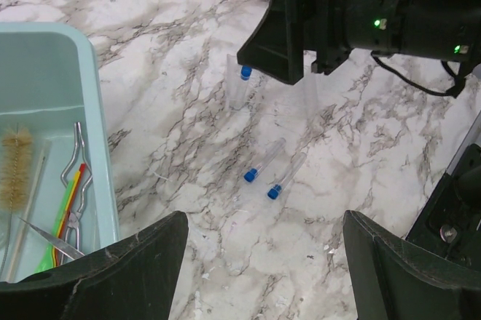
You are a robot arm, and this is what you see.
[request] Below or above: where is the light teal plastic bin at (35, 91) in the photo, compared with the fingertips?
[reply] above
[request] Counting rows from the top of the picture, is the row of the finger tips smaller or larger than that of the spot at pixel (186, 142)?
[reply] larger
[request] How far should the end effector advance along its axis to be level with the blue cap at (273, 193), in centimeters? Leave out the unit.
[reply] 17.1
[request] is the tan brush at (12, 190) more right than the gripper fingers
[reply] no
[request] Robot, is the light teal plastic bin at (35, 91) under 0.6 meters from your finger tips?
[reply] yes
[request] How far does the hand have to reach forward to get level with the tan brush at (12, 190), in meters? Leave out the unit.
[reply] 0.124
